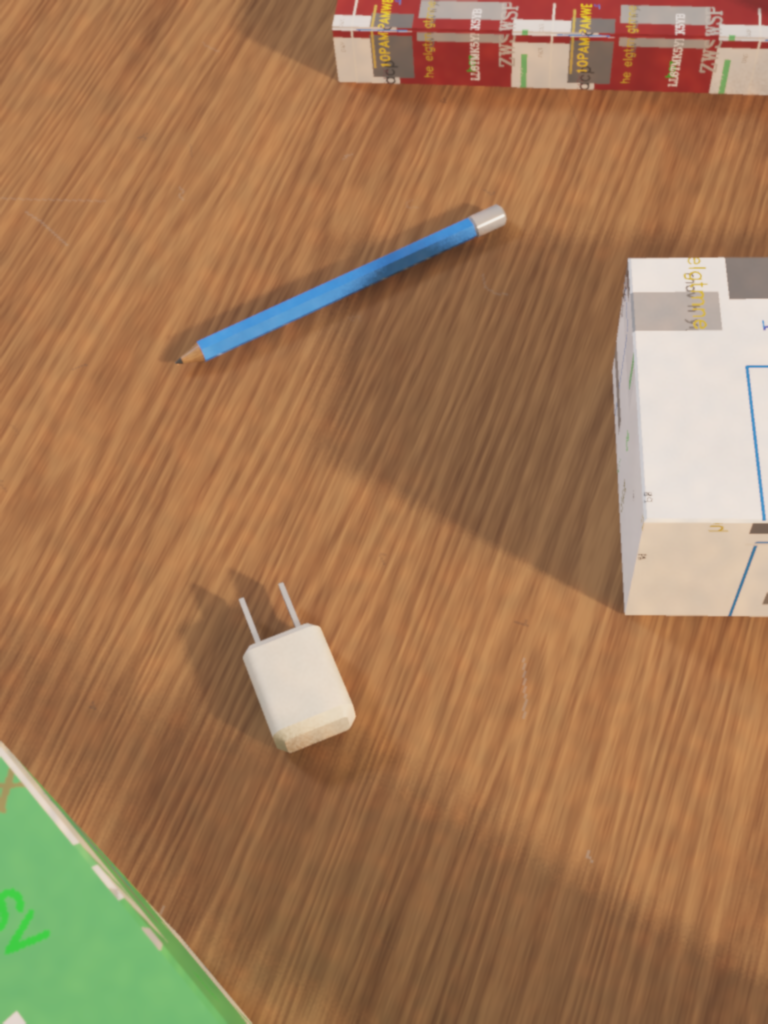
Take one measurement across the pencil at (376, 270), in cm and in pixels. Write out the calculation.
Actual span ≈ 12.9 cm
Opposite edges: (175, 363), (504, 212)
Apparent span = √((504 - 175)² + (363 - 212)²) = 362 px
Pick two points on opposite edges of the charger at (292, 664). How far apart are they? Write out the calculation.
Actual span ≈ 2.4 cm
Opposite edges: (251, 680), (329, 650)
Apparent span = √((329 - 251)² + (680 - 650)²) = 84 px
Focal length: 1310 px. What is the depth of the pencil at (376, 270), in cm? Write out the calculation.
Depth = focal length × actual span / apparent span = 1310 × 12.9 / 362 = 46.7 cm
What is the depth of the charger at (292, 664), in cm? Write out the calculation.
Depth = focal length × actual span / apparent span = 1310 × 2.4 / 84 = 37.4 cm
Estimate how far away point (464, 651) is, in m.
0.39
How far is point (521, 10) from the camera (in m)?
0.49
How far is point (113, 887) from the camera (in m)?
0.19
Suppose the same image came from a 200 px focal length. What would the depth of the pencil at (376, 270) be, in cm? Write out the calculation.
Depth = focal length × actual span / apparent span = 200 × 12.9 / 362 = 7.1 cm
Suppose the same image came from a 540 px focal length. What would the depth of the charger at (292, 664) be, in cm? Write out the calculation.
Depth = focal length × actual span / apparent span = 540 × 2.4 / 84 = 15.4 cm
